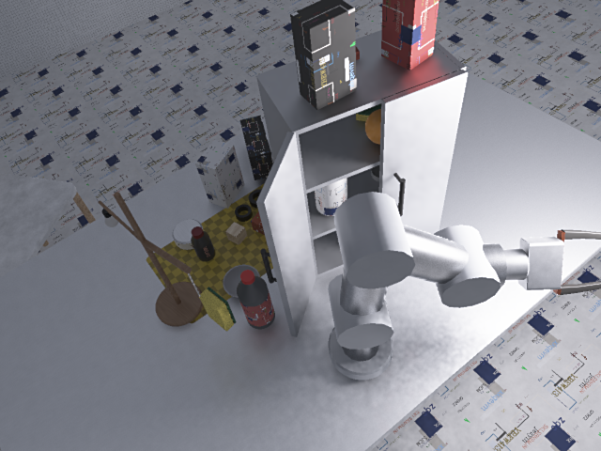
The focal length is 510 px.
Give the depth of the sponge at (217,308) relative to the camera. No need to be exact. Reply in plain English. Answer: The depth is 1031mm.
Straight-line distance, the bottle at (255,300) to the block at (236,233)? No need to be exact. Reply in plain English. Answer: They're about 286mm apart.
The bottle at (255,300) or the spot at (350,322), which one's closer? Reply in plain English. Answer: Closer: the spot at (350,322)
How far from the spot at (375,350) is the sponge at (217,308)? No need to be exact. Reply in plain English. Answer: About 346mm, straight-line.
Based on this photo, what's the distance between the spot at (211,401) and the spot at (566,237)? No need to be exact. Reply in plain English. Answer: Roughly 787mm in a straight line.
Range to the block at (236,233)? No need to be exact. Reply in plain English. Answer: Around 1355mm.
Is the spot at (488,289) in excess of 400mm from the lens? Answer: Yes
